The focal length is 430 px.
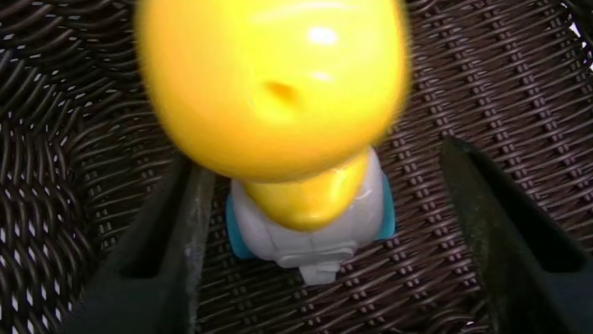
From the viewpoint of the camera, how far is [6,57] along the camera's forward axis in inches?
5.42

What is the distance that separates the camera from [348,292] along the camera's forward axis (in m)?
0.173

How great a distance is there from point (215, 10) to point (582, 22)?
0.190 metres

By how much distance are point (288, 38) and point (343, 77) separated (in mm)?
12

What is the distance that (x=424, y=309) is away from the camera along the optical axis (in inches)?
6.87

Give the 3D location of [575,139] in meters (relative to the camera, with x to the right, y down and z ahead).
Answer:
(0.127, -0.013, 0.191)

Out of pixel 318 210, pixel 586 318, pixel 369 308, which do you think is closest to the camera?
pixel 586 318

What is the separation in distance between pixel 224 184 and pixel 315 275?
55 mm

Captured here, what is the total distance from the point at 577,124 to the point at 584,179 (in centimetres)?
2.6

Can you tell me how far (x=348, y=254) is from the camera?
0.477 ft

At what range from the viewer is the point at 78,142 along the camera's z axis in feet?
0.570

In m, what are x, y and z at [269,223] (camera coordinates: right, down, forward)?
(-0.009, 0.018, 0.139)

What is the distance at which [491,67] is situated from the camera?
0.196 metres

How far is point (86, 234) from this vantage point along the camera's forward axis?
16.6 cm

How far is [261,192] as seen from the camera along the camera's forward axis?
0.127m

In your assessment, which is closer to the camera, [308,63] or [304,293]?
[308,63]

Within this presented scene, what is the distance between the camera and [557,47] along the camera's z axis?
0.200m

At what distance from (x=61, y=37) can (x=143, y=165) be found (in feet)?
0.186

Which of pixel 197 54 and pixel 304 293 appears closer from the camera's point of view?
pixel 197 54

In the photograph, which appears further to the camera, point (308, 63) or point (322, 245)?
point (322, 245)

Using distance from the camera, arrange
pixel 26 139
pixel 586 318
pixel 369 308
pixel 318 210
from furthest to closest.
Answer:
pixel 369 308
pixel 26 139
pixel 318 210
pixel 586 318

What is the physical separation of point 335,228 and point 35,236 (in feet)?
0.332

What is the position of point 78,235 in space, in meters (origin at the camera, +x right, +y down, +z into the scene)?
(-0.083, 0.026, 0.162)
